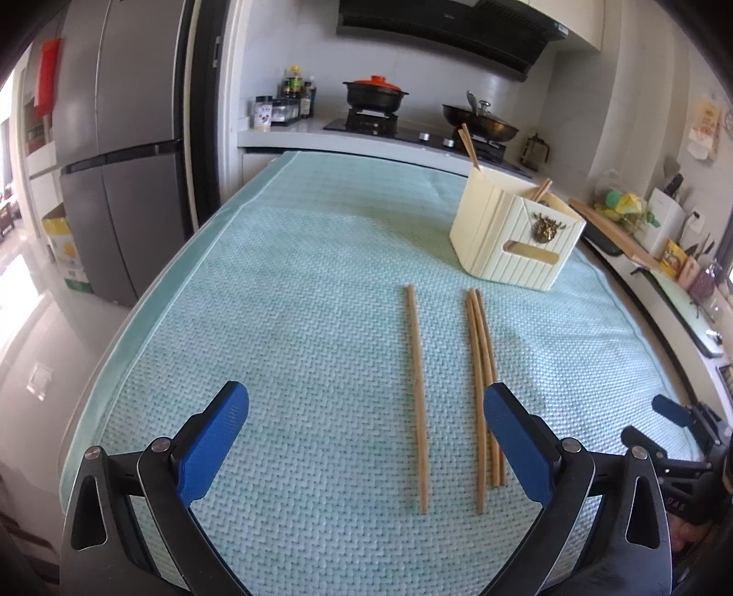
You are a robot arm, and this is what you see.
Q: I'd like the distance from the camera to the wok at (x=481, y=121). No need to be exact. Tell me briefly.
A: 781 millimeters or so.
Q: Of the spot at pixel (x=395, y=429) and the orange-lidded black pot at (x=375, y=94), which sits deeper in the scene? Answer in a sentence.
A: I think the orange-lidded black pot at (x=375, y=94).
Q: Of the two, the spot at pixel (x=409, y=74) and the spot at pixel (x=233, y=405), which one is farther back? Answer in a sentence.
A: The spot at pixel (x=409, y=74) sits farther back.
Q: How far back from the lens is the stove at (x=366, y=125)? No need to be exact. Answer in a sentence.
A: I'd say 864 millimeters.
Q: Which one is closer to the lens, the spot at pixel (x=483, y=503) or the spot at pixel (x=597, y=402), in this image? Tell me briefly.
A: Should be the spot at pixel (x=483, y=503).
Q: farther from camera: the spot at pixel (x=294, y=104) or the spot at pixel (x=403, y=453)? Tell me briefly.
A: The spot at pixel (x=294, y=104), by depth.
